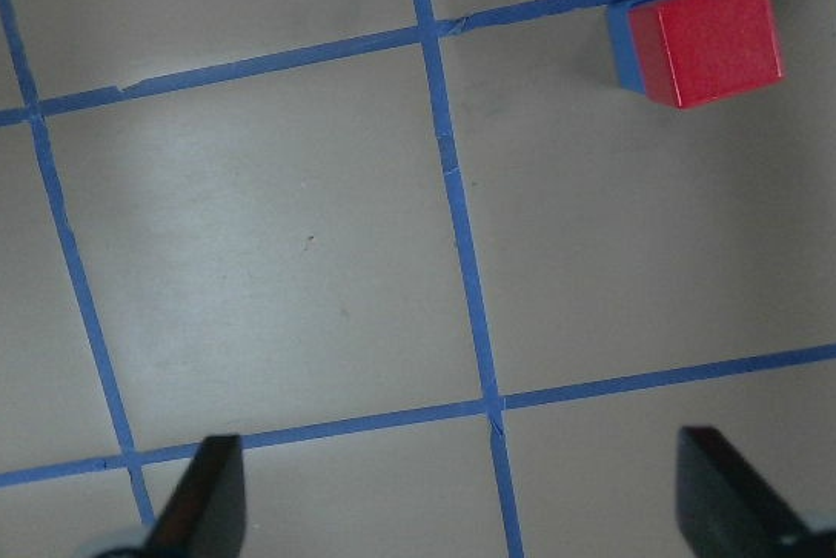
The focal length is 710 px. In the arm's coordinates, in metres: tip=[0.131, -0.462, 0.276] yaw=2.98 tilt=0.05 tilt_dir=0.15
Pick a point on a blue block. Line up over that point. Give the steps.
Blue block: at (623, 46)
Going straight down, the gripper lands at: (446, 224)
Offset right in the image ~ 0.098 m
Offset up in the image ~ 0.102 m
Image right, in the arm's axes = (cos(yaw), sin(yaw)) = (cos(2.98), sin(2.98)) = (-0.987, 0.161)
Image up, in the arm's axes = (-sin(yaw), cos(yaw)) = (-0.161, -0.987)
Move = offset right * image right + offset up * image up = 0.098 * (-0.987, 0.161) + 0.102 * (-0.161, -0.987) = (-0.113, -0.085) m
New position = tip + move = (0.131, -0.462) + (-0.113, -0.085) = (0.018, -0.547) m
Distance to move = sqrt((-0.113)**2 + (-0.085)**2) = 0.141 m
Lined up to begin with (within 0.02 m)? 0.141 >= 0.02, so no
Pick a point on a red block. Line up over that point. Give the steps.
Red block: at (709, 40)
Going straight down, the gripper lands at: (446, 224)
Offset right in the image ~ 0.119 m
Offset up in the image ~ 0.099 m
Image right, in the arm's axes = (cos(yaw), sin(yaw)) = (cos(2.98), sin(2.98)) = (-0.987, 0.161)
Image up, in the arm's axes = (-sin(yaw), cos(yaw)) = (-0.161, -0.987)
Move = offset right * image right + offset up * image up = 0.119 * (-0.987, 0.161) + 0.099 * (-0.161, -0.987) = (-0.133, -0.079) m
New position = tip + move = (0.131, -0.462) + (-0.133, -0.079) = (-0.002, -0.541) m
Distance to move = sqrt((-0.133)**2 + (-0.079)**2) = 0.155 m
Lined up to begin with (within 0.02 m)? 0.155 >= 0.02, so no
